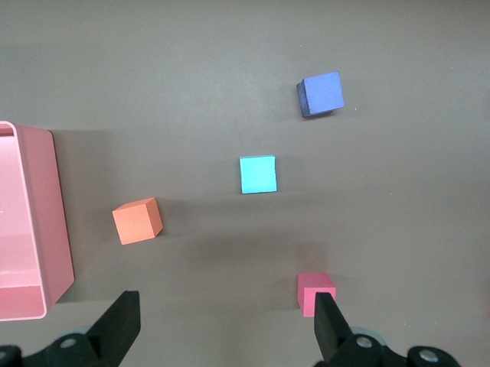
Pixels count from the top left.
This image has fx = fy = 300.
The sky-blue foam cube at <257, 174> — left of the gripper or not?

No

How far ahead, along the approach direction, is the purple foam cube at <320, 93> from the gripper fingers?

Around 33.7 centimetres

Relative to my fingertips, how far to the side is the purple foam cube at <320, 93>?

12.9 centimetres to the right

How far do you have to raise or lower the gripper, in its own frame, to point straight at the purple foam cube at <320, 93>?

18.6 centimetres up

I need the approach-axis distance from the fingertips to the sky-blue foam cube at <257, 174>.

Around 34.4 centimetres

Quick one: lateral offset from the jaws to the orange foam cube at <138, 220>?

17.7 centimetres to the left

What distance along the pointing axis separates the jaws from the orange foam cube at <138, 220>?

Around 34.0 centimetres

